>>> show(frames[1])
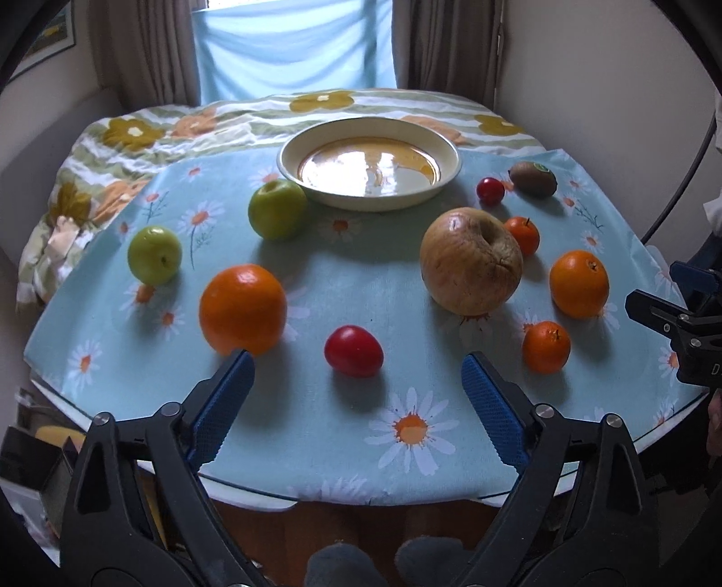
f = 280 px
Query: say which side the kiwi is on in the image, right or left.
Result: Right.
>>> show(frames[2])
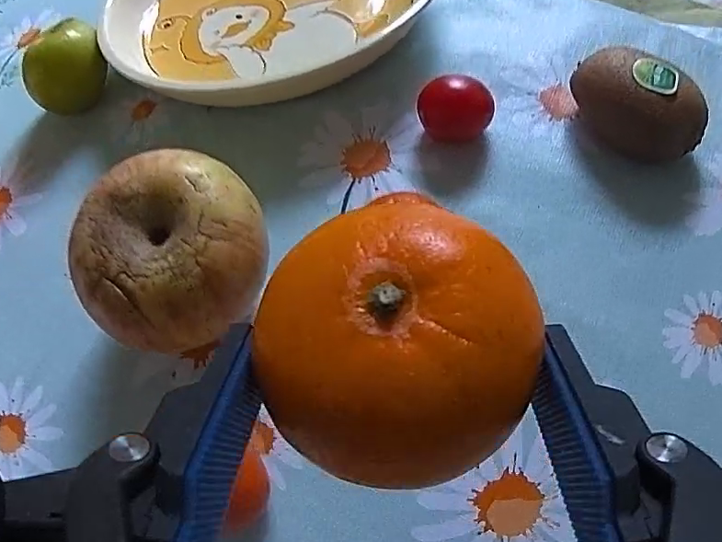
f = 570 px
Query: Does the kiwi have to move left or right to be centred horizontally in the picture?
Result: Left.
